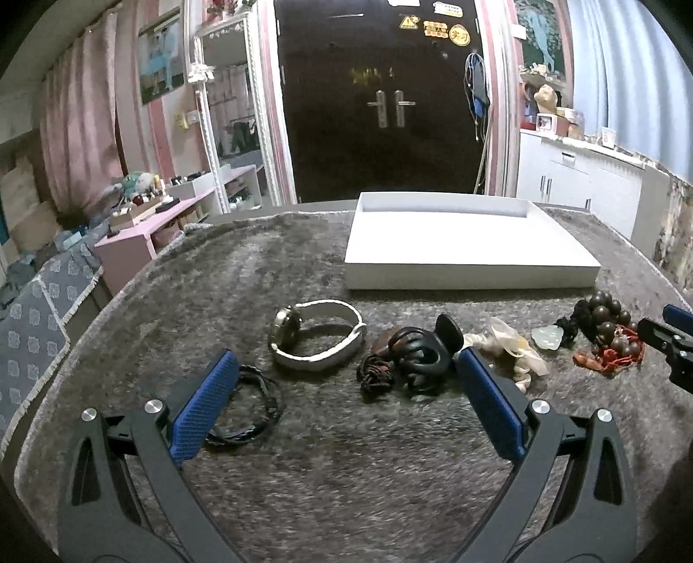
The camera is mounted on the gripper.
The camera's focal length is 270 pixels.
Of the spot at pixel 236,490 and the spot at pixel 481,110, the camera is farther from the spot at pixel 481,110.
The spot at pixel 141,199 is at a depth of 111 cm.
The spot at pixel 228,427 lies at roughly 16 cm from the camera.
